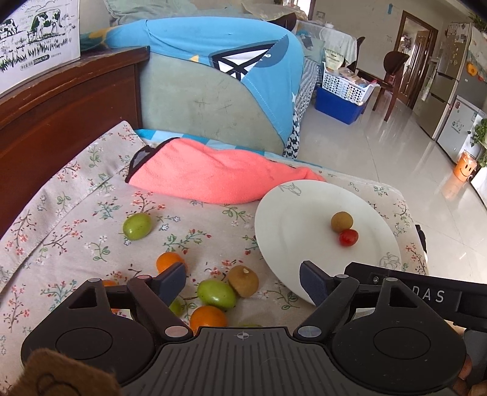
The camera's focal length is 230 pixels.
Input: Between the red cherry tomato seen at x=349, y=237 and the tan round fruit seen at x=242, y=278, which has the larger pixel column number, counting from the image's left edge: the red cherry tomato seen at x=349, y=237 or the tan round fruit seen at x=242, y=278?
Output: the red cherry tomato
Input: Which direction should a lid resting on the tan round fruit seen at x=242, y=278 be shifted in the image to cover the red cherry tomato seen at x=349, y=237 instead, right or left?
Output: right
